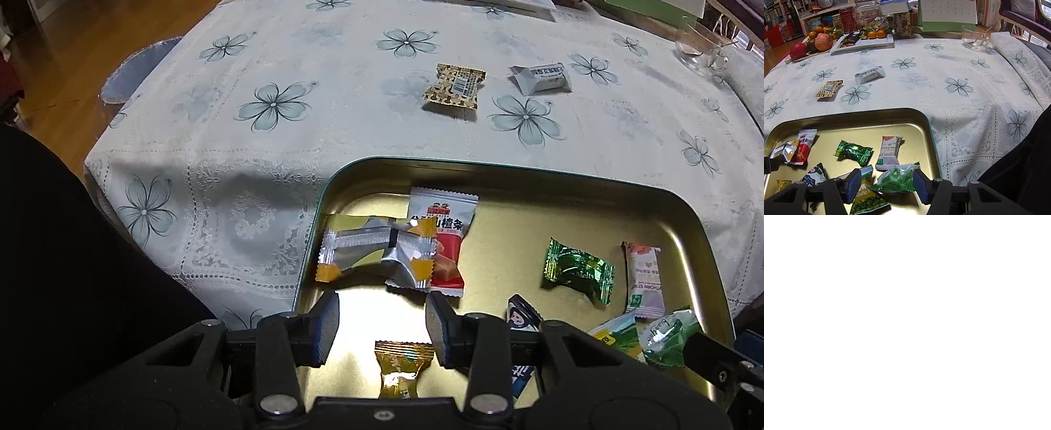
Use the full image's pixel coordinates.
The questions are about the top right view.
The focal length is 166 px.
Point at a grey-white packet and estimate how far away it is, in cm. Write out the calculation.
Location: (869, 74)
Opposite edges: (855, 79), (884, 70)
Apparent span = sqrt((884 - 855)**2 + (79 - 70)**2) = 30 px
Physical span ~ 7.9 cm
Depth = focal length * physical span / apparent span = 166 * 7.9 / 30 = 43.7 cm
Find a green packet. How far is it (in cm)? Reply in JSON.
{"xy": [897, 181], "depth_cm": 20.3}
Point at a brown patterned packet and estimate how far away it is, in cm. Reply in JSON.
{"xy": [829, 89], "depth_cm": 38.0}
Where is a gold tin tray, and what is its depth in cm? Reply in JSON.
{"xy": [850, 115], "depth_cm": 29.0}
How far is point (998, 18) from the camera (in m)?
1.600
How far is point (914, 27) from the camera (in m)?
0.624
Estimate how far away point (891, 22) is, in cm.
61.1
